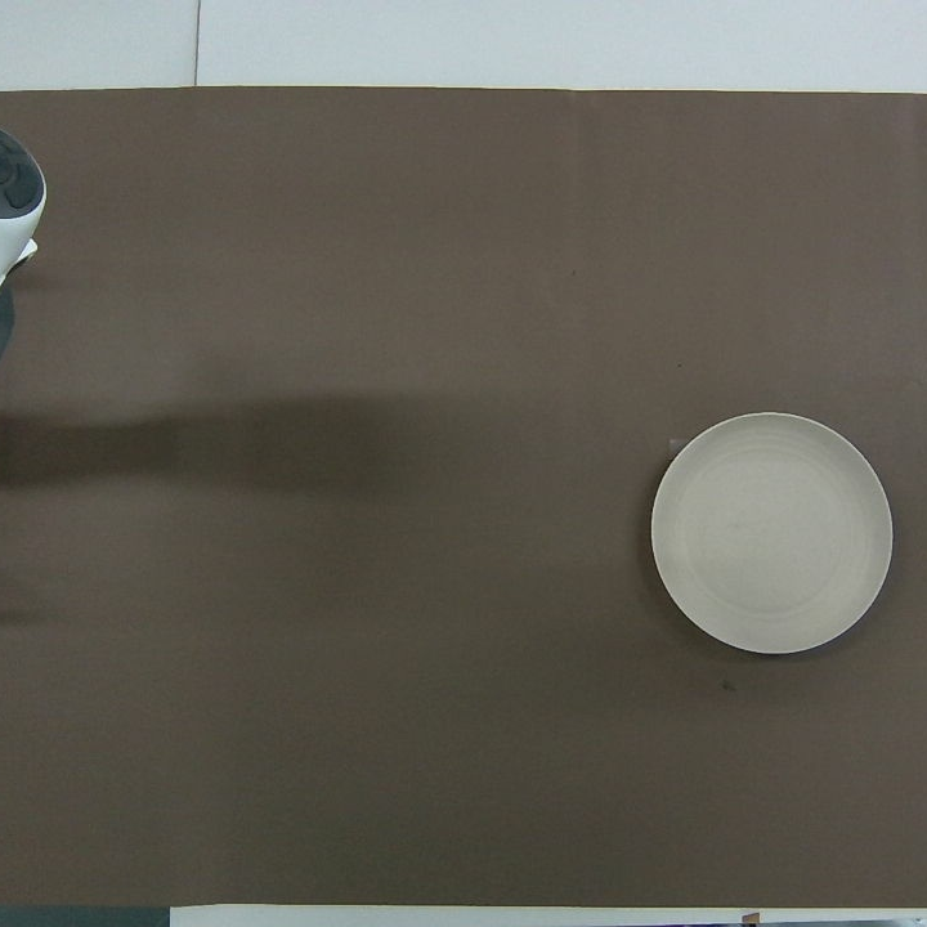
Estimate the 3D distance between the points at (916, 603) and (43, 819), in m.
0.841
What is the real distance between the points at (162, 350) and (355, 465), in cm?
22.5
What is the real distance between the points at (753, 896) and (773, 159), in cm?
71.3
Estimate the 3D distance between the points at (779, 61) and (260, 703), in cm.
82.3
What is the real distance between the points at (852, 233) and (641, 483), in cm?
33.1
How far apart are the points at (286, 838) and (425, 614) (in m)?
0.240
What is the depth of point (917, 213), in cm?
88.7
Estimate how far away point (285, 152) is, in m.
0.890
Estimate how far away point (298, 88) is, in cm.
89.4
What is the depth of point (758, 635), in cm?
82.9
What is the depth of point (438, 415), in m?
0.866
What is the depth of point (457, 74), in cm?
90.6
